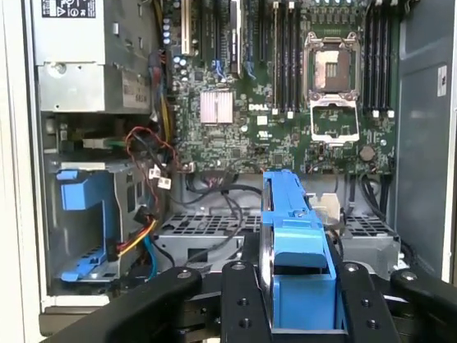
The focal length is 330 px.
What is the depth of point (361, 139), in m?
0.450
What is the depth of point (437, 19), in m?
0.344
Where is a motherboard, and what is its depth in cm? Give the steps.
Position in the image: (282, 47)
Opposite edges: (170, 58), (397, 63)
Apparent size = √((397 − 170)² + (63 − 58)²) = 227 px
True size ≈ 30.8 cm
Depth = focal length × true size ÷ apparent size = 330 × 30.8 ÷ 227 = 44.8 cm
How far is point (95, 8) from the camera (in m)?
0.296
